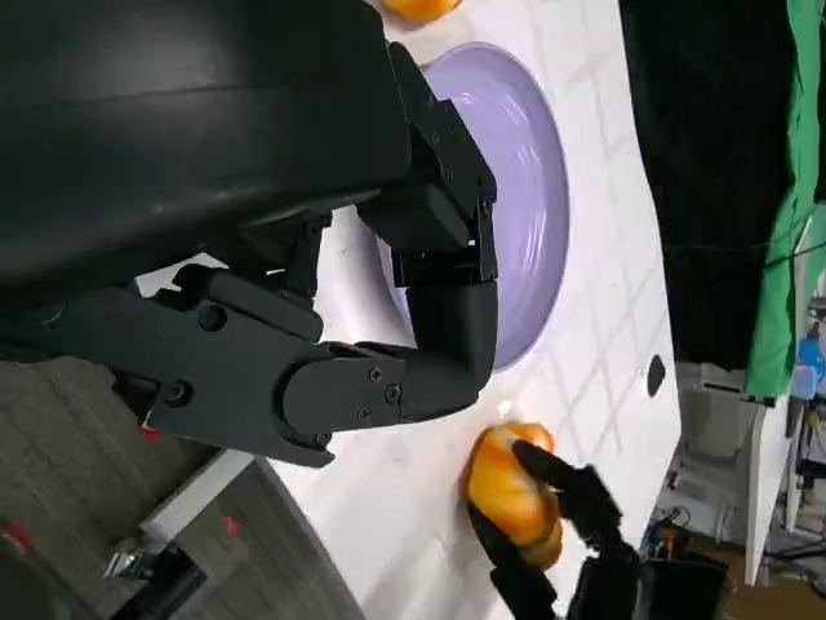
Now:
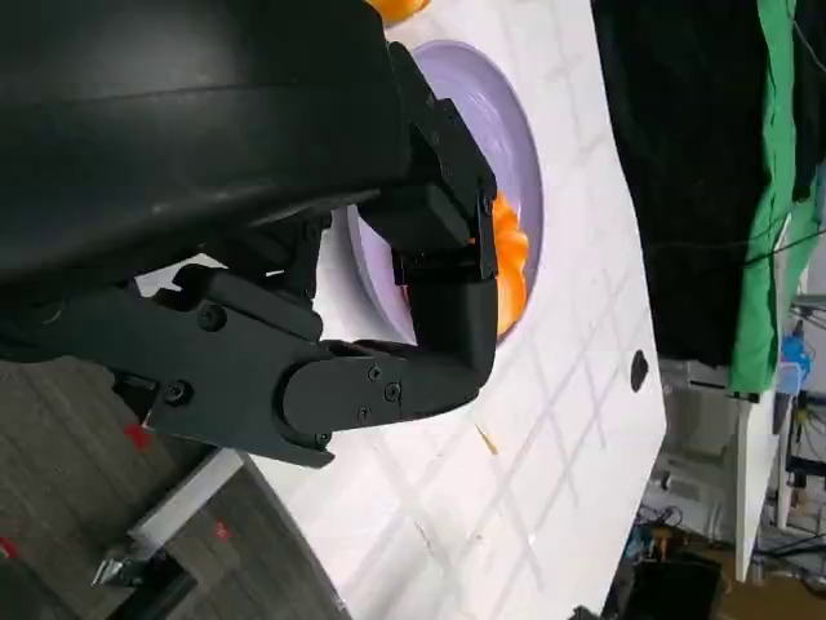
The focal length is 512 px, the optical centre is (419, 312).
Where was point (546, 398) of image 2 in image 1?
[566, 404]
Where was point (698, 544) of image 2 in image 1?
[705, 544]
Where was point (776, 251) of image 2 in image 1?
[796, 254]
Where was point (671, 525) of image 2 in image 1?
[679, 525]
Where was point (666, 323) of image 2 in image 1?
[681, 325]
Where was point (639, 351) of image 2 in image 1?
[656, 356]
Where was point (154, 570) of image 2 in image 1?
[165, 563]
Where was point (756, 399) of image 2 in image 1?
[772, 404]
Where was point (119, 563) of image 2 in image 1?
[130, 556]
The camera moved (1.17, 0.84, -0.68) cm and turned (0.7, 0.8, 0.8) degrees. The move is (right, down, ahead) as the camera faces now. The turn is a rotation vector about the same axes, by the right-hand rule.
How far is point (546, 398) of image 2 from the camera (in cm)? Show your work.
Match in image 1: (566, 404)
Lens distortion: small
With the camera's turn undone = (566, 404) rotated by (-0.7, -0.8, -0.8) degrees = (560, 408)
Shift in x = 560 - 546 = 14 px
Pixels from centre = 560 - 419 = 141 px
Depth = (focal length · move right - pixels from centre · move ahead) / shift = (512 · 1.17 - 141 · (-0.68)) / 14 = (599.04 - (-95.88)) / 14 = 694.92 / 14 = 49.6 cm
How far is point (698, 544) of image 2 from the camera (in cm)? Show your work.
Match in image 1: (705, 544)
Lens distortion: small
With the camera's turn undone = (705, 544) rotated by (-0.7, -0.8, -0.8) degrees = (700, 546)
Shift in x = 700 - 698 = 2 px, too small to triangulate
Estimated depth ≈ 273.9 cm
